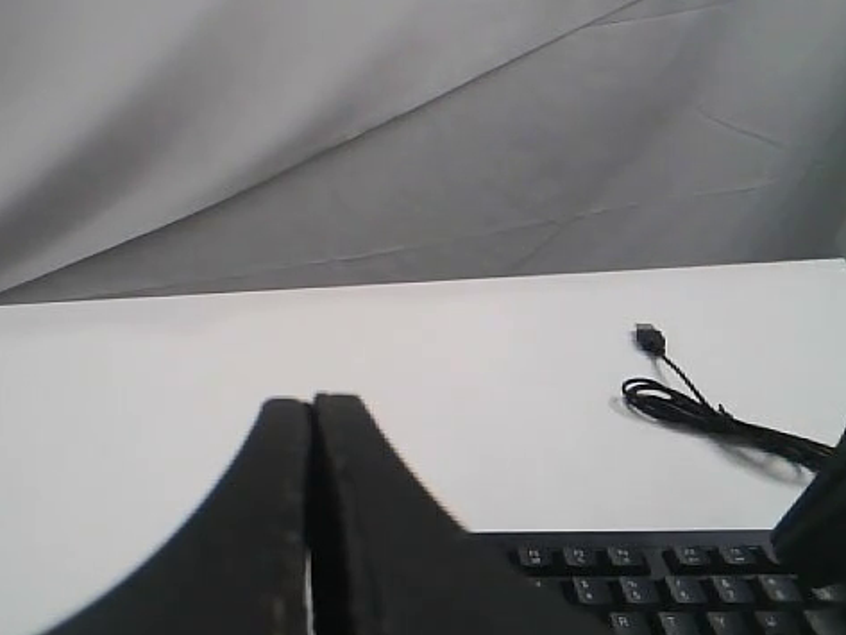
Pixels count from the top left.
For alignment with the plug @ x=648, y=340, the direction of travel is right.
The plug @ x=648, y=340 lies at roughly 420 mm from the camera.
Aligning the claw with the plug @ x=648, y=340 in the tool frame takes 161 mm to the right and 111 mm down.
